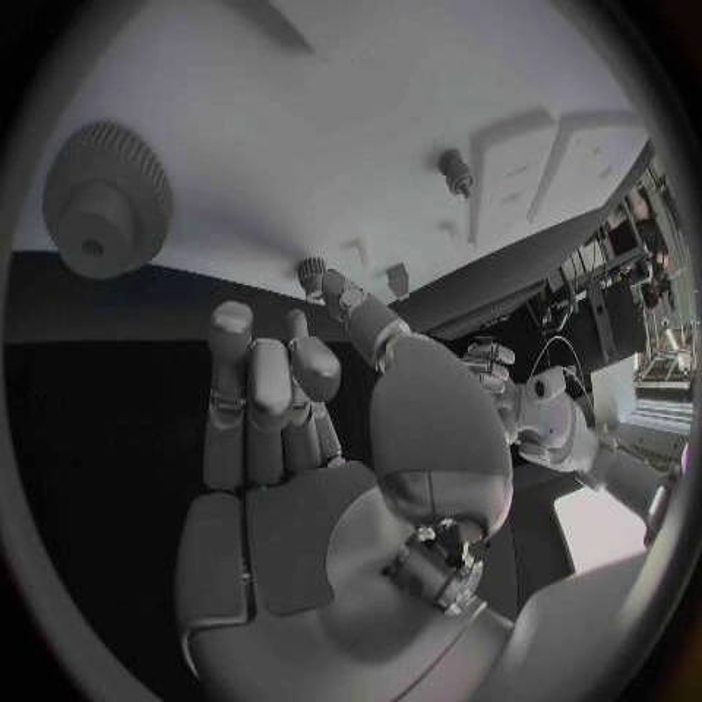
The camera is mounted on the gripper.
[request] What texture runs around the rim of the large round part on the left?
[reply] Ridged, like gear teeth
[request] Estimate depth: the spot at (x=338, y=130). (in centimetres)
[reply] 5.8 cm
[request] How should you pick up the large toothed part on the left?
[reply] Grip it by its smooth raised hub
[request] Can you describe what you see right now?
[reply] My robotic hand is reaching toward a pale tabletop holding a large gear-like part, a smaller ridged part and a few other small pieces, with another robot hand and some equipment off to the right.
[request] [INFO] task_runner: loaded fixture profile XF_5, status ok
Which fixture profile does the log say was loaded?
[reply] XF_5
